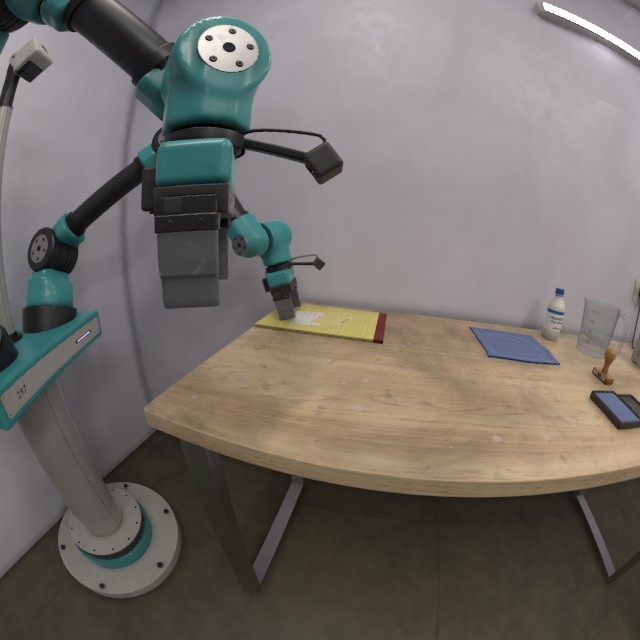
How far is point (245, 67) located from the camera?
0.489ft

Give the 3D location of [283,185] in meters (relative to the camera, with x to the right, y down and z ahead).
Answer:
(-0.111, -0.409, 0.793)

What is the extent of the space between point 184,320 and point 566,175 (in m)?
1.450

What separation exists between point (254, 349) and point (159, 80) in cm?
46.6

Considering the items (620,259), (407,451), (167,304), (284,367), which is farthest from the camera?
(620,259)

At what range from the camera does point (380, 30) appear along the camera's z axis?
1.806 feet

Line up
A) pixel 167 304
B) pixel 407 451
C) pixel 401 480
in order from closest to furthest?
pixel 167 304, pixel 401 480, pixel 407 451

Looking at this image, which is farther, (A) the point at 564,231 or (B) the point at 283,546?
(B) the point at 283,546

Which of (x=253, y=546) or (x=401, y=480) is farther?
(x=253, y=546)

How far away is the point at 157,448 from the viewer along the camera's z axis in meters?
1.184

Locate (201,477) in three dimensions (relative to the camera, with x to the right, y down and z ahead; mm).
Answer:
(-198, 264, 396)

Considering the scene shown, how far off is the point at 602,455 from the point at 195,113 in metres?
0.580

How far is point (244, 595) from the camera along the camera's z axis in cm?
57.9

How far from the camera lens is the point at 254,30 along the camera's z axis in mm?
141

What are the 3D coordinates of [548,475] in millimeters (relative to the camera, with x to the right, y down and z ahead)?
(264, 180, 217)

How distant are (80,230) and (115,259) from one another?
0.484 m

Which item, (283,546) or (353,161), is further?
(283,546)

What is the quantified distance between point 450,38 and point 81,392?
1.854 m

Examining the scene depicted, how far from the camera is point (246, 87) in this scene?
159 mm

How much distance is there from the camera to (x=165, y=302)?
0.167m

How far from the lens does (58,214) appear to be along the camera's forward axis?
660 mm

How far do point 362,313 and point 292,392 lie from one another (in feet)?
1.374

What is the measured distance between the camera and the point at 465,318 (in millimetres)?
779
